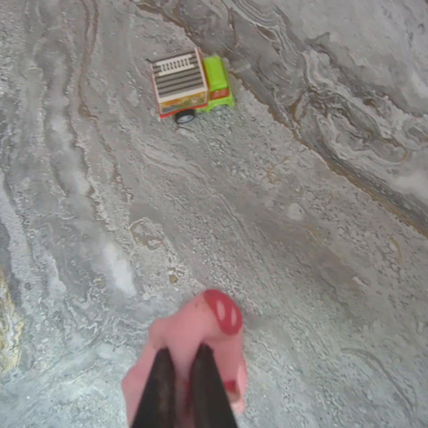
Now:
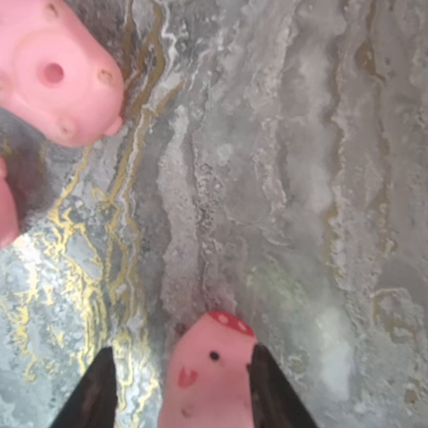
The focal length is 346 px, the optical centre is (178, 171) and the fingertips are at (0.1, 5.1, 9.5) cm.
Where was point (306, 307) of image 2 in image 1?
[94, 248]
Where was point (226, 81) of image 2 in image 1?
[17, 148]
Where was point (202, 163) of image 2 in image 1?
[16, 191]
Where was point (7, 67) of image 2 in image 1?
out of view
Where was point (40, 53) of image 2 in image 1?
out of view
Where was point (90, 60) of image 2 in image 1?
out of view
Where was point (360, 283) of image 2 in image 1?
[120, 223]
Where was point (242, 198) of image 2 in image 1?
[41, 202]
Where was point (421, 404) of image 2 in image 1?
[181, 281]
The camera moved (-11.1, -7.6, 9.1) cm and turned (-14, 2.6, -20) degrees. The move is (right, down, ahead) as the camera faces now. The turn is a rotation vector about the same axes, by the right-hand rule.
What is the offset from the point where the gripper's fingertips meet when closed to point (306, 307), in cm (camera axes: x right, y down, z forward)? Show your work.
In image 1: (94, 248)
Lens distortion: small
Without the rotation = (94, 248) rotated by (14, -2.6, 20) degrees = (72, 128)
Shift in x = 72 − 306 = -234 px
Pixels from centre = 72 − 178 = -106 px
Depth = (focal length × move right − pixels from centre × move ahead) / shift = (346 × (-11.1) − (-106) × 9.1) / (-234) = (-3840.6 − (-964.6)) / (-234) = -2876 / (-234) = 12.3 cm
Right of the camera ≈ 4.5 cm
Down from the camera ≈ 4.5 cm
Offset = (right, down, depth) − fingertips = (4.5, 4.5, 12.3) − (0.1, 5.1, 9.5) = (4.4, -0.6, 2.8) cm
Would closing now pinch that exact spot? no
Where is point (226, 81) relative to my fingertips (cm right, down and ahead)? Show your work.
In image 1: (17, 148)
Lens distortion: small
Without the rotation = (17, 148) rotated by (14, -2.6, 20) degrees = (21, -3)
Shift in x = 21 − 226 = -205 px
Pixels from centre = 21 − 178 = -157 px
Depth = (focal length × move right − pixels from centre × move ahead) / shift = (346 × (-11.1) − (-157) × 9.1) / (-205) = (-3840.6 − (-1428.7)) / (-205) = -2411.9 / (-205) = 11.8 cm
Right of the camera ≈ 1.6 cm
Down from the camera ≈ -2.9 cm
Offset = (right, down, depth) − fingertips = (1.6, -2.9, 11.8) − (0.1, 5.1, 9.5) = (1.5, -8.0, 2.3) cm
Would closing now pinch that exact spot? no
